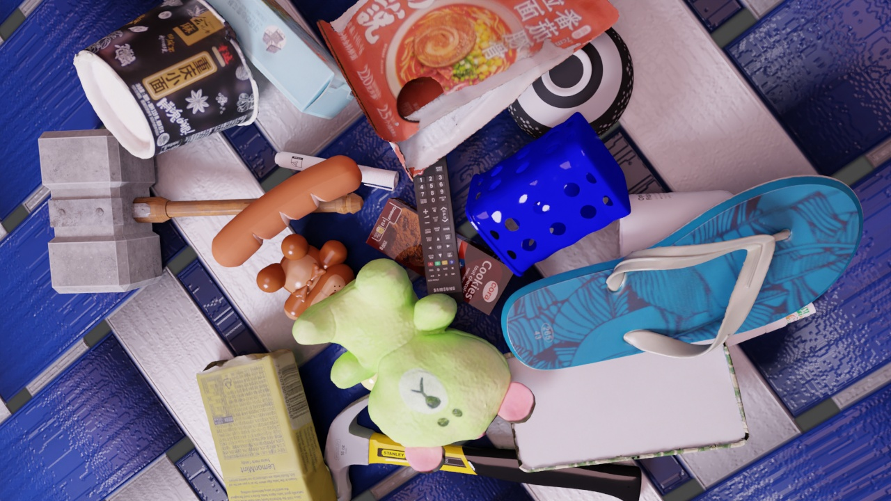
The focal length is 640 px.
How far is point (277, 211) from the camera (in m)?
0.597
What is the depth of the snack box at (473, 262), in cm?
63.3
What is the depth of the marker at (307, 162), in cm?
65.4
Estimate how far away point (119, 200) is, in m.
0.622
